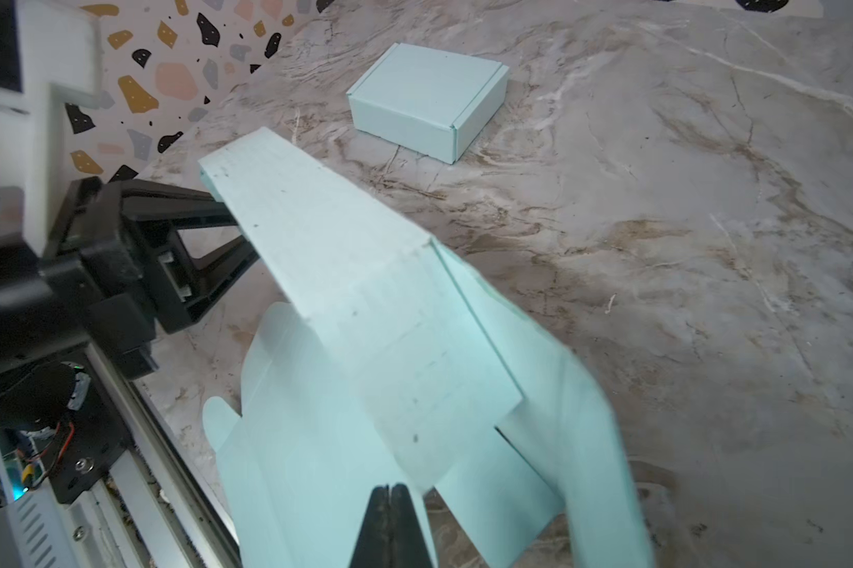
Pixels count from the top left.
Q1. How far does the folded teal box lie from the point of view of this shot?
(a) 79.8 cm (b) 37.4 cm (c) 170.2 cm
A1. b

Q2. How wide is the folded teal box, so I know how far to open the claw?
(a) 19.7 cm (b) 11.3 cm
A2. b

Q3. Tell me how long the folded teal box is, end to end.
(a) 9.0 cm (b) 16.0 cm
A3. b

